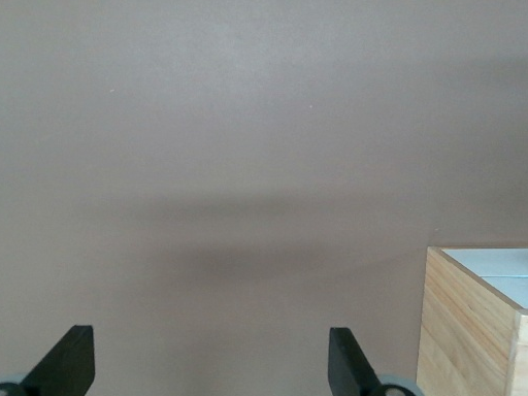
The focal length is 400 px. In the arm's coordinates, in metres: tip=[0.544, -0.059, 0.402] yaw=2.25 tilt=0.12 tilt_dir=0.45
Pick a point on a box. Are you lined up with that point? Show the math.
Box: at (477, 330)
Spot straight below the gripper: (239, 170)
Error right in the picture ≈ 0.275 m
Error up in the picture ≈ -0.166 m
Picture right, in the arm's axes = (cos(yaw), sin(yaw)) = (cos(2.25), sin(2.25)) = (-0.628, 0.778)
Picture up, in the arm's axes = (-sin(yaw), cos(yaw)) = (-0.778, -0.628)
Move = error right × picture right + error up × picture up = 0.275 × (-0.628, 0.778) + (-0.166) × (-0.778, -0.628) = (-0.044, 0.318) m
New position = tip + move = (0.544, -0.059) + (-0.044, 0.318) = (0.500, 0.259) m
Length of the move = √((-0.044)² + 0.318²) = 0.321 m
Lined up (within 0.02 m)? 0.321 ≥ 0.02, so no
